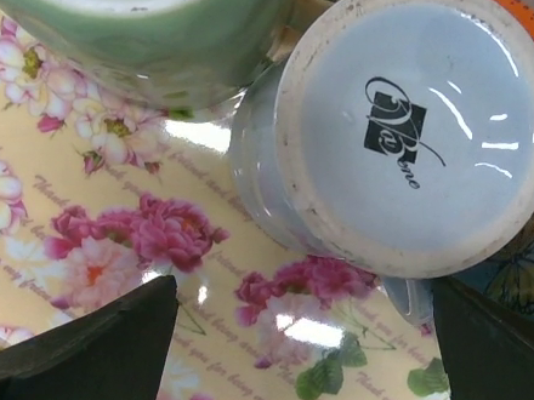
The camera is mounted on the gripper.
Is the pointing axis of your fingers within 4 cm of the mug at (392, 152)? Answer in JSON.
=> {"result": false}
